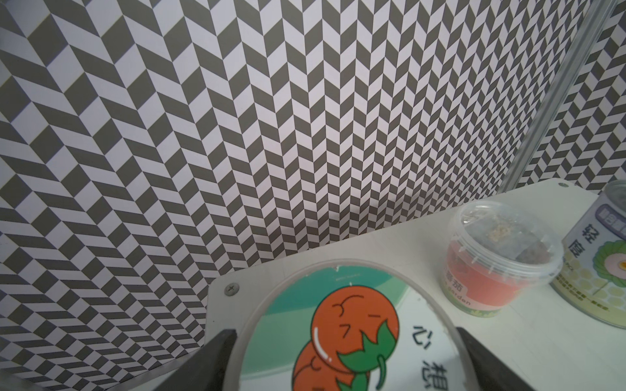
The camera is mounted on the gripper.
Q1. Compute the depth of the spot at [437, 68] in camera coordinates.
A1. Approximately 14.9 inches.

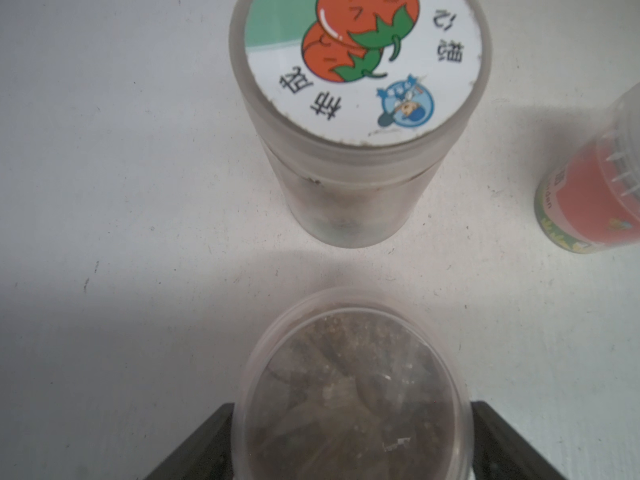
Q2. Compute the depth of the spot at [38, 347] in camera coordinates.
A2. Approximately 5.9 inches.

